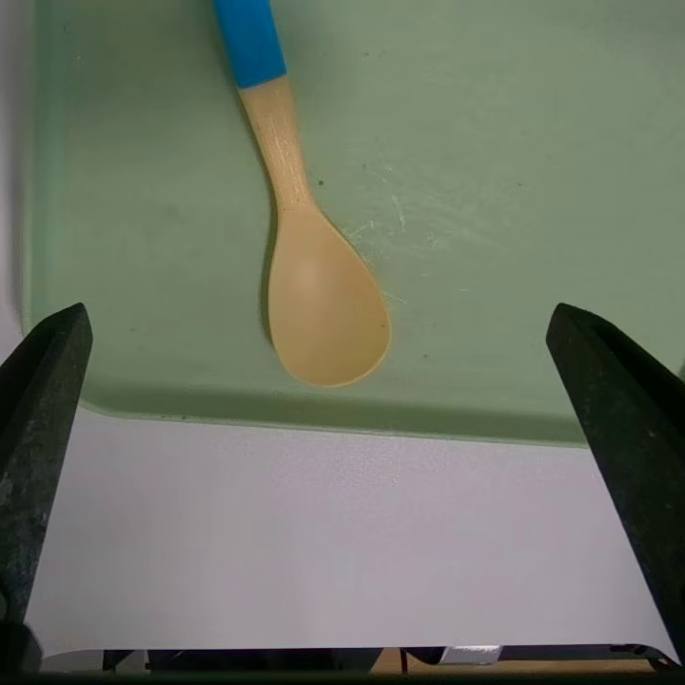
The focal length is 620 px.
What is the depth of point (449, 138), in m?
0.197
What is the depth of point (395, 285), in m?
0.219
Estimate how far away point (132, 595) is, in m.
0.275
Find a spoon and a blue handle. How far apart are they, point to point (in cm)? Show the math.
Spoon: pixel (331, 331), depth ≈ 21.8 cm
Blue handle: pixel (259, 72), depth ≈ 16.9 cm
Gap across the image ≈ 7.5 cm
Depth gap = 21.8 − 16.9 = 4.9 cm
Distance = √(gap across the image² + depth gap²) = √(7.5² + 4.9²) = 9.0 cm
